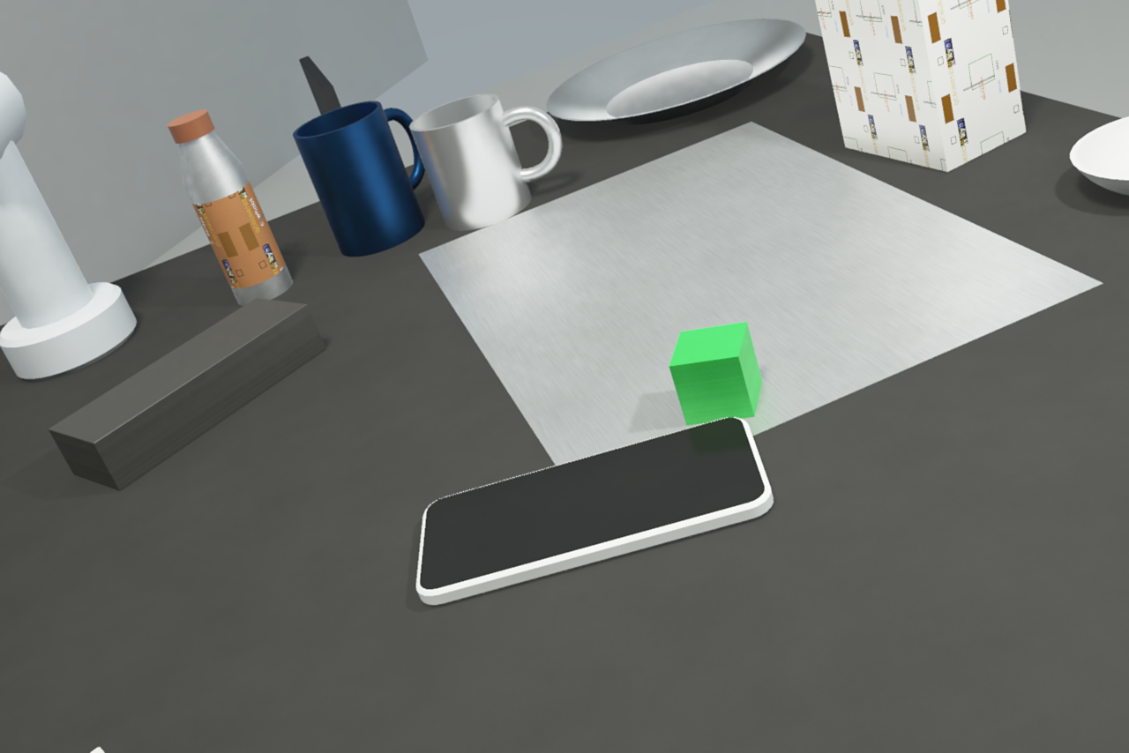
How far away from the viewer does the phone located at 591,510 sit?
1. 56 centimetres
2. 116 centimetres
1. 56 centimetres
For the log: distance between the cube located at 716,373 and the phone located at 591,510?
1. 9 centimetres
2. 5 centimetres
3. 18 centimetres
1. 9 centimetres
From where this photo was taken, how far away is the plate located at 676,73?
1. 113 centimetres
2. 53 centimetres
1. 113 centimetres
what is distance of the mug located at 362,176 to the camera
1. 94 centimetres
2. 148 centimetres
1. 94 centimetres
